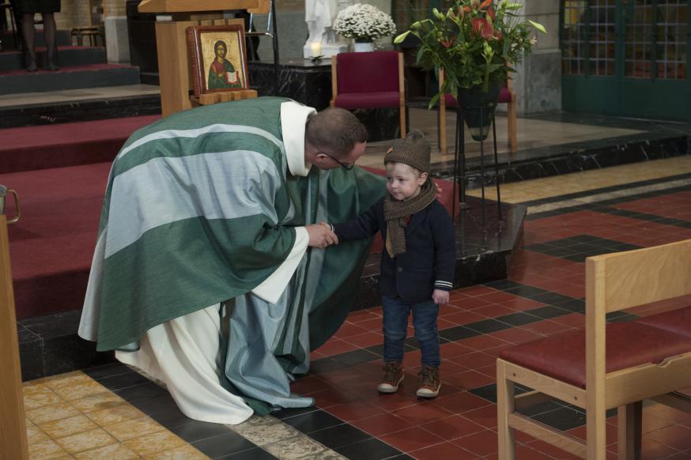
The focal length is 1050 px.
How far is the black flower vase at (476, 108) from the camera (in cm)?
638.7
